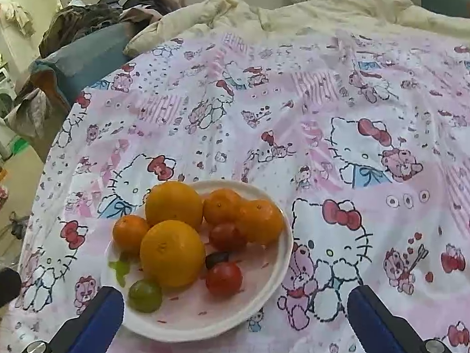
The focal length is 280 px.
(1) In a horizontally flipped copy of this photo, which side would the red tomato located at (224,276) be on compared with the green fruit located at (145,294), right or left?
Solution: left
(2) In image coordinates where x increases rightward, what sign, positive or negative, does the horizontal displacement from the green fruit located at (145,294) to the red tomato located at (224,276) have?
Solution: positive
